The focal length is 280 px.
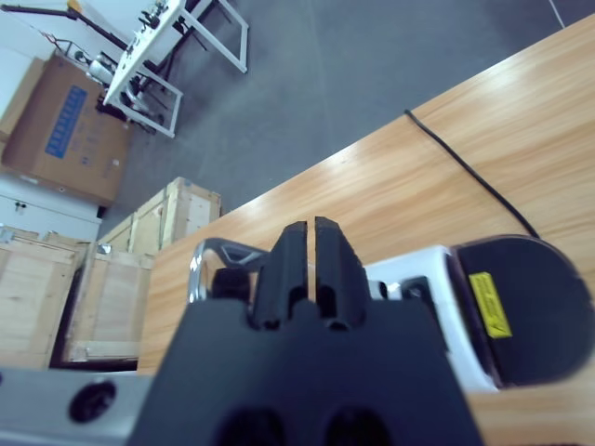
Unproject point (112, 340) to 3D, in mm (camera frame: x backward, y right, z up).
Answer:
(-1024, -721, -391)

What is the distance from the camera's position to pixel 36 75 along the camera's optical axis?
139.24 inches

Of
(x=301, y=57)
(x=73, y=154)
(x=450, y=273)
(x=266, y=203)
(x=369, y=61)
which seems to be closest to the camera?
(x=450, y=273)

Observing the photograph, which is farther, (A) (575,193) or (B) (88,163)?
(B) (88,163)

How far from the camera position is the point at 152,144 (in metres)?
3.56

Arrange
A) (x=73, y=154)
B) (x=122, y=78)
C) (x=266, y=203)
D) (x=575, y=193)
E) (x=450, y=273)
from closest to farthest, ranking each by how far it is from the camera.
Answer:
(x=450, y=273)
(x=575, y=193)
(x=266, y=203)
(x=122, y=78)
(x=73, y=154)

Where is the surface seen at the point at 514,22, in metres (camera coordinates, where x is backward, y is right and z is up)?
(-1.161, 0.915, 0.932)

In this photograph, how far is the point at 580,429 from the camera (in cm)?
25.8

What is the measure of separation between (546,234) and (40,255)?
145.8 cm

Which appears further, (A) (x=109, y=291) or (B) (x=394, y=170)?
(A) (x=109, y=291)

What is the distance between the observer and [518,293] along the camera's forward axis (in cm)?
19.2

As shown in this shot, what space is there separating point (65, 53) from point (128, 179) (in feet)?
6.86

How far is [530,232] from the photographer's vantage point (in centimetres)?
33.3

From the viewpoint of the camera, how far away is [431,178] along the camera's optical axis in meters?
0.43

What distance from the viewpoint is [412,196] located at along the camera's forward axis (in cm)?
44.0

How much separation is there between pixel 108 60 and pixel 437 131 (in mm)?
4705

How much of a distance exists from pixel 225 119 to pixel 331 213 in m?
2.38

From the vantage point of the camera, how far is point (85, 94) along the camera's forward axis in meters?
3.99

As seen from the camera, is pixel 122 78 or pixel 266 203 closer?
pixel 266 203

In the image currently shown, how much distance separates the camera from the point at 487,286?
205mm

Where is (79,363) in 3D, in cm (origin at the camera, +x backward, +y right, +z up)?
(-92.8, -77.2, -43.8)

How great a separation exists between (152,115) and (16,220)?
2249mm

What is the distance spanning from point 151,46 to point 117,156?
259.3 centimetres
